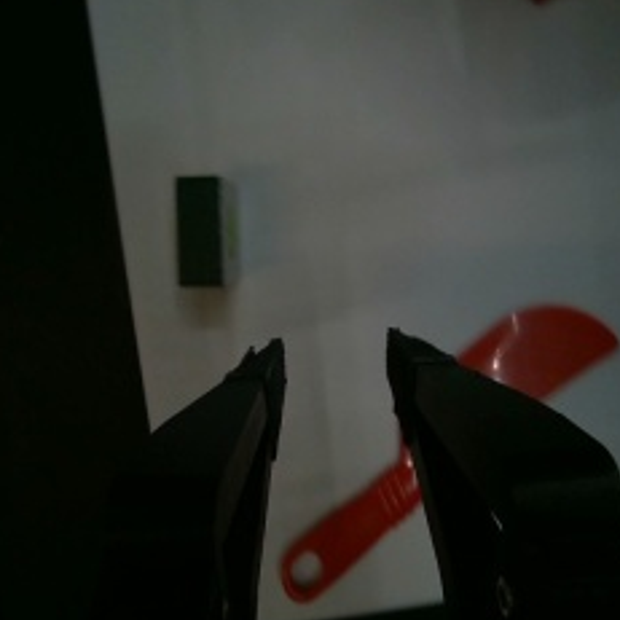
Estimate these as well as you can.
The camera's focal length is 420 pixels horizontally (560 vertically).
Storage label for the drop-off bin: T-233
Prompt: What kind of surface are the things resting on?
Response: A plain, pale flat surface

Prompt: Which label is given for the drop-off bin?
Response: The drop-off bin's label is T-233.

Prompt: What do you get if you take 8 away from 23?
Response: Taking 8 away from 23 leaves 15.

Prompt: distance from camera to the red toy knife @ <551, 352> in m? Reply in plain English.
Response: Close to 0.212 metres.

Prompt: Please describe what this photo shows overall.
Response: Two dark gripper fingers reach in from the bottom of a dimly lit view. A red knife-shaped object with a hole in its handle lies at the lower right, partly hidden by the right finger. A small dark green block sits at the upper left, and a bit of something red shows at the top edge.

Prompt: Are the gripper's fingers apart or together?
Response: Apart, so it's open

